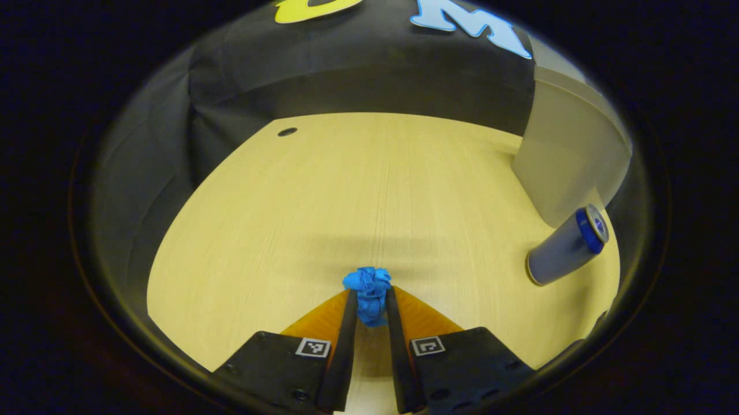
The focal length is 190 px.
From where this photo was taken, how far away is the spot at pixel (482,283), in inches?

6.5 in

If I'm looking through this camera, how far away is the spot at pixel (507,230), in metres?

0.210 m

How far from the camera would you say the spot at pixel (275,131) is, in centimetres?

45.4 cm

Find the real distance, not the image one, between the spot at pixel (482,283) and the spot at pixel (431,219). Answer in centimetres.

11.3 cm

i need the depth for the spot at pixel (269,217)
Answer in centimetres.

24.2 cm

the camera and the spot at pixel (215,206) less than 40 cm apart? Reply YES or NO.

YES

